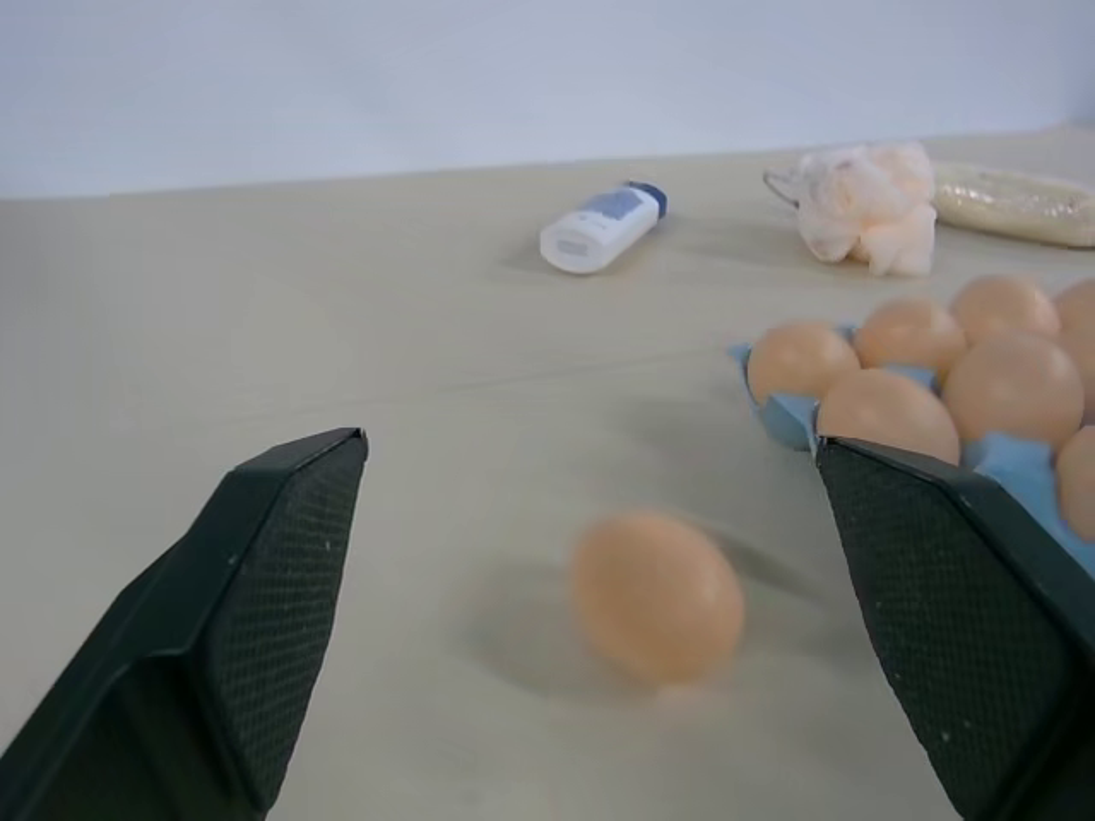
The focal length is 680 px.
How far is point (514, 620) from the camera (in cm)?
18.2
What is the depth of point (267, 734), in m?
0.07
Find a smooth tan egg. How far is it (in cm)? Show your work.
Position in the image: (659, 606)
Edges: (611, 519), (702, 675)
Apparent size = √((702 - 611)² + (675 - 519)²) = 181 px
Actual size ≈ 4.2 cm
Depth = focal length × actual size / apparent size = 680 × 4.2 / 181 = 15.8 cm
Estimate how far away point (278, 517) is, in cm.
7.0
